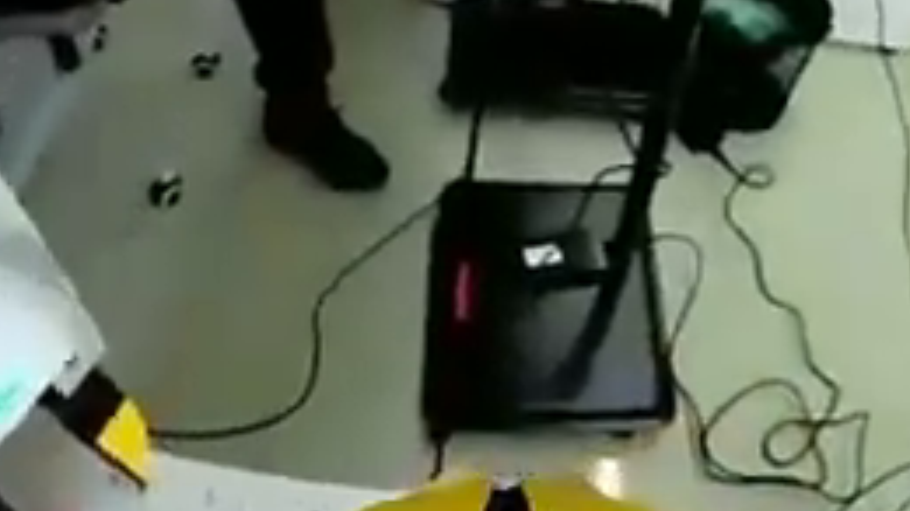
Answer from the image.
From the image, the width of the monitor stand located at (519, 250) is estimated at 35.4 cm.
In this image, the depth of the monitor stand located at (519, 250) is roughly 116.2 cm.
